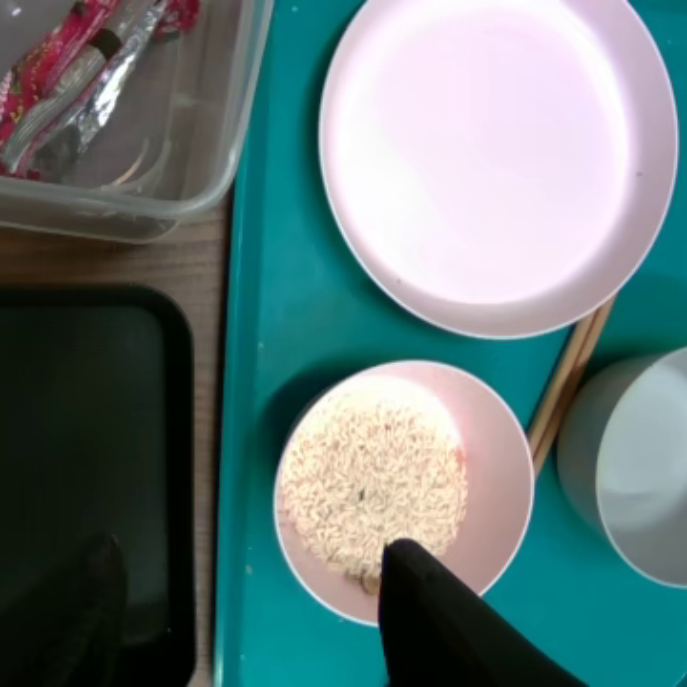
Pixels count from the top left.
### Is the TCP nearer the round white plate at 497,136 or the white cup at 684,449?
Options: the round white plate | the white cup
the round white plate

